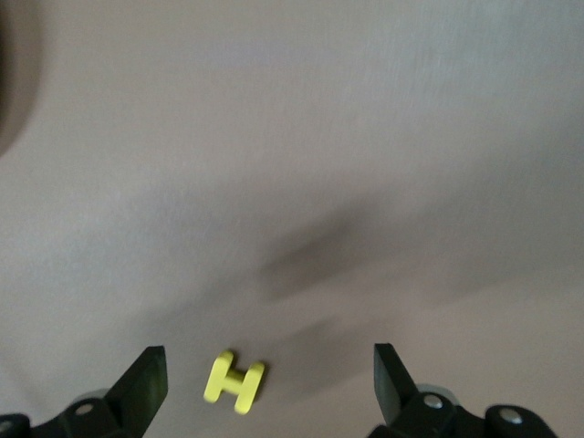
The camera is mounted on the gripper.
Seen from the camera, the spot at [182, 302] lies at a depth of 21.1cm.
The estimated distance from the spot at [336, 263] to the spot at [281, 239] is 3.3cm.
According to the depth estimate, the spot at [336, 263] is 19.5cm from the camera.
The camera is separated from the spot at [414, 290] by 19.3cm.
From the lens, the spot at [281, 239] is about 19.5cm away.
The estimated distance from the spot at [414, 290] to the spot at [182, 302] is 13.5cm.
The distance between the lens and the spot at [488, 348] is 19.5cm.
